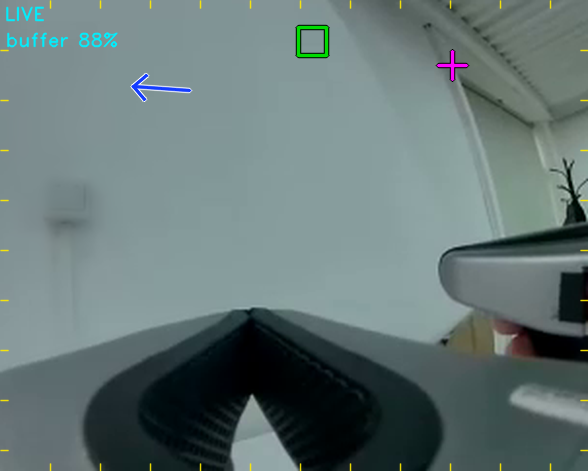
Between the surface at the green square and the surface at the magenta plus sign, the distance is 1.39 meters.
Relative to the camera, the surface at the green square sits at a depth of 0.92 meters.
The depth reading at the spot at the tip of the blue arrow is 0.54 meters.
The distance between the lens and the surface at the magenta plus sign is 1.72 meters.
